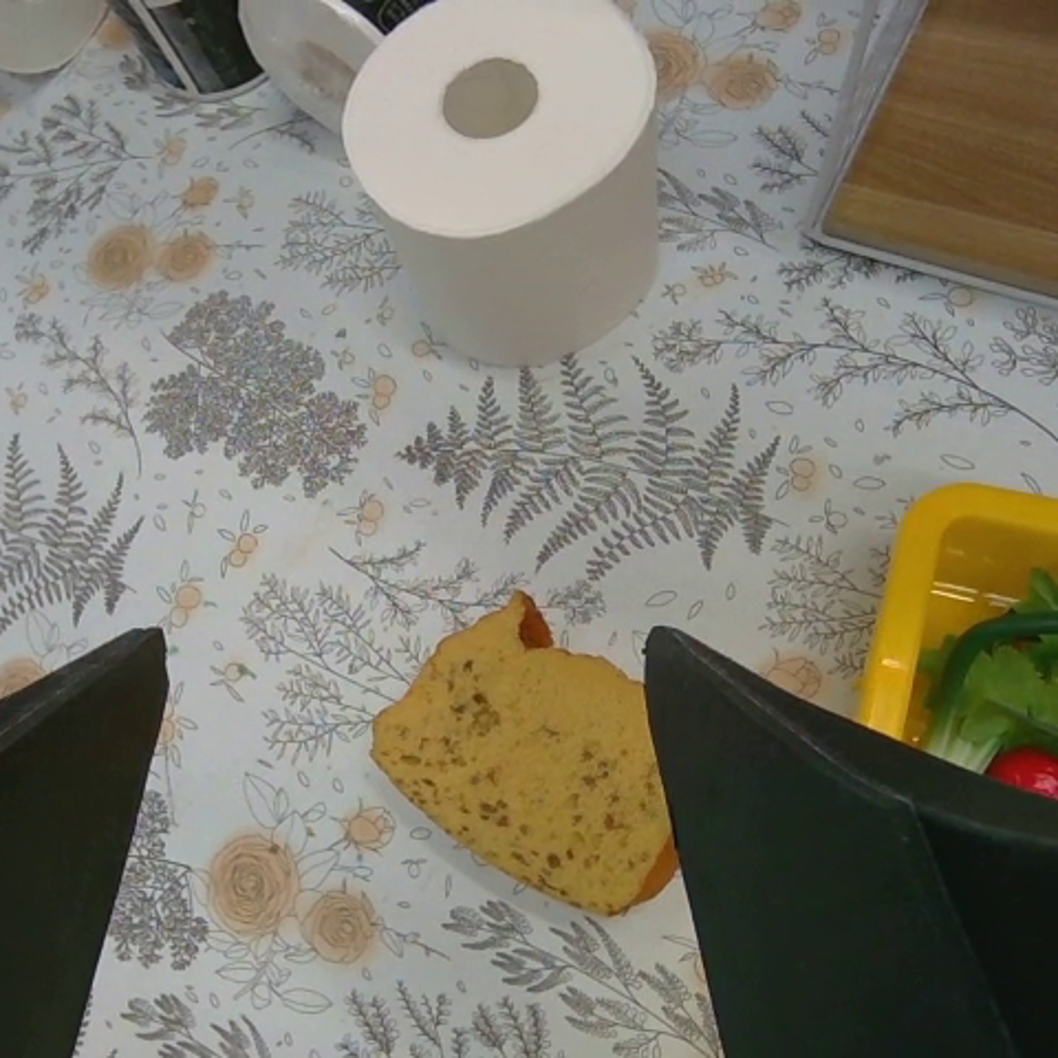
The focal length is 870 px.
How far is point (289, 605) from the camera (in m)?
0.383
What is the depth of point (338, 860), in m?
0.348
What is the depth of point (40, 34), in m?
0.495
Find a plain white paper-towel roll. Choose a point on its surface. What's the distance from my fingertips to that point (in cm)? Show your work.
Where the fingertips would meet: at (402, 650), depth ≈ 14.9 cm
Plain white paper-towel roll: at (494, 122), depth ≈ 31.7 cm
Forward = object depth - fingertip depth = 31.7 - 14.9 = 16.8 cm
Right of the fingertips ≈ 3.2 cm
Down from the fingertips ≈ -17.2 cm
Distance = sqrt(forward^2 + right^2 + down^2) = sqrt(16.8^2 + 3.2^2 + (-17.2)^2) = 24.3 cm
